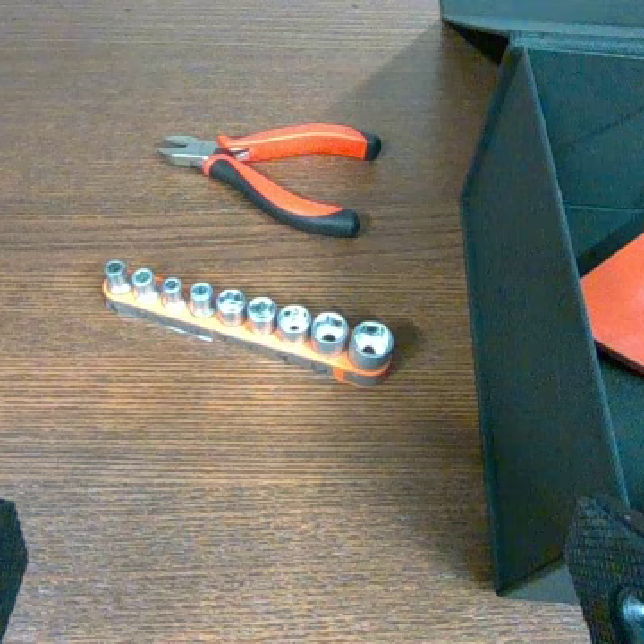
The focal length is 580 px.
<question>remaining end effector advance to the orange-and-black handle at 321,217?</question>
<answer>18.6 centimetres.</answer>
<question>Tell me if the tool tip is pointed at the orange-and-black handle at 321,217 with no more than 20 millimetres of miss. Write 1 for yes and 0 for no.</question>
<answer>1</answer>
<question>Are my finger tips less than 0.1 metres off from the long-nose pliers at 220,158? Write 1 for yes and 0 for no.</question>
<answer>0</answer>
